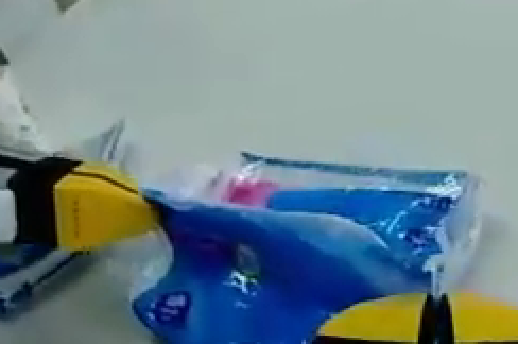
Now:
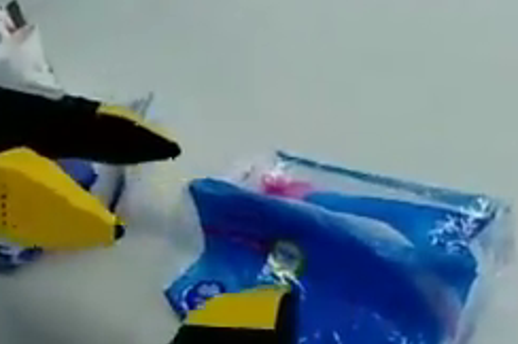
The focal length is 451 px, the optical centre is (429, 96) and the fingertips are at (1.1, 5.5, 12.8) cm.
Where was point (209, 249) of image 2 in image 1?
[176, 261]
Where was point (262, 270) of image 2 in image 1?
[228, 276]
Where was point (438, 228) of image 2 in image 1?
[399, 213]
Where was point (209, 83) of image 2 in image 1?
[179, 98]
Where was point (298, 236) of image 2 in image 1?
[252, 241]
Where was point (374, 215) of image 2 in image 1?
[331, 209]
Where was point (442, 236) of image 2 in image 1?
[401, 222]
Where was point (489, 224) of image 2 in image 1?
[457, 202]
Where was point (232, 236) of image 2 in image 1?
[202, 245]
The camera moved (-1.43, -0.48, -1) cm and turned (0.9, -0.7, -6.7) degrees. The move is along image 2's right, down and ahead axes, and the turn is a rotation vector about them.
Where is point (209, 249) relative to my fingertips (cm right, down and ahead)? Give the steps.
Same point in image 1: (176, 261)
Lens distortion: too large to triangulate
Depth ≈ 17.9 cm
Right of the camera ≈ -10.0 cm
Down from the camera ≈ 7.0 cm
Offset = (right, down, depth) − fingertips = (-10.0, 7.0, 17.9) − (1.1, 5.5, 12.8) = (-11.1, 1.5, 5.1) cm
Would the fingertips close on that exact spot? no
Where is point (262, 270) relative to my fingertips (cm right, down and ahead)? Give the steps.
Same point in image 1: (228, 276)
Lens distortion: too large to triangulate
Depth ≈ 17.1 cm
Right of the camera ≈ -7.1 cm
Down from the camera ≈ 7.4 cm
Offset = (right, down, depth) − fingertips = (-7.1, 7.4, 17.1) − (1.1, 5.5, 12.8) = (-8.2, 1.9, 4.3) cm
Would the fingertips close on that exact spot? no
